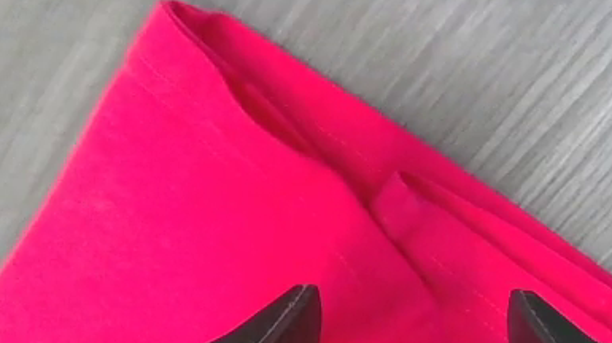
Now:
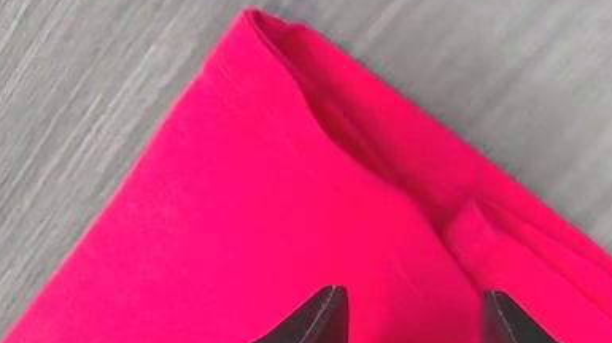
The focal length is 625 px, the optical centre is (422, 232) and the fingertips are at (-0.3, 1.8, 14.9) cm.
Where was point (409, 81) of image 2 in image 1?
[329, 62]
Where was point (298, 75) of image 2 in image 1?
[218, 60]
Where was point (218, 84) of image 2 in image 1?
[142, 76]
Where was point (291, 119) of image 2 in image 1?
[216, 105]
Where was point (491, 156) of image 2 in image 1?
[412, 129]
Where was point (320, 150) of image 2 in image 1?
[247, 134]
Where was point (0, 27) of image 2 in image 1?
out of view
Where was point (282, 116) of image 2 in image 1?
[207, 103]
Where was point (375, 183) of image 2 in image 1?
[304, 164]
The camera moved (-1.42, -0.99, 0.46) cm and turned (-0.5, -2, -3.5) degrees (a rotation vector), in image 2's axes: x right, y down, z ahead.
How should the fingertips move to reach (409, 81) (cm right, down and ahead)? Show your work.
Match in image 1: (329, 62)
Lens distortion: small
Without the rotation = (329, 62) rotated by (0.5, 2, 3.5) degrees = (362, 52)
Shift in x = 362 − 409 = -47 px
Pixels from centre = 362 − 422 = -60 px
Depth = (focal length × move right − pixels from centre × move ahead) ÷ shift = (625 × (-1.42) − (-60) × 0.46) ÷ (-47) = (-887.5 − (-27.6)) ÷ (-47) = -859.9 ÷ (-47) = 18.3 cm
Right of the camera = (x − centre x) × depth ÷ focal length = (409 − 422) × 18.3 ÷ 625 = -0.4 cm
Down from the camera = (y − centre y) × depth ÷ focal length = (81 − 232) × 18.3 ÷ 625 = -4.4 cm
Offset = (right, down, depth) − fingertips = (-0.4, -4.4, 18.3) − (-0.3, 1.8, 14.9) = (-0.1, -6.2, 3.4) cm
Between the fingers? no
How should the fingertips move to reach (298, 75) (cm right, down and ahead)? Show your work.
Match in image 1: (218, 60)
Lens distortion: small
Without the rotation = (218, 60) rotated by (0.5, 2, 3.5) degrees = (252, 45)
Shift in x = 252 − 298 = -46 px
Pixels from centre = 252 − 422 = -170 px
Depth = (focal length × move right − pixels from centre × move ahead) ÷ shift = (625 × (-1.42) − (-170) × 0.46) ÷ (-46) = (-887.5 − (-78.2)) ÷ (-46) = -809.3 ÷ (-46) = 17.6 cm
Right of the camera = (x − centre x) × depth ÷ focal length = (298 − 422) × 17.6 ÷ 625 = -3.5 cm
Down from the camera = (y − centre y) × depth ÷ focal length = (75 − 232) × 17.6 ÷ 625 = -4.4 cm
Offset = (right, down, depth) − fingertips = (-3.5, -4.4, 17.6) − (-0.3, 1.8, 14.9) = (-3.2, -6.2, 2.7) cm
Between the fingers? no
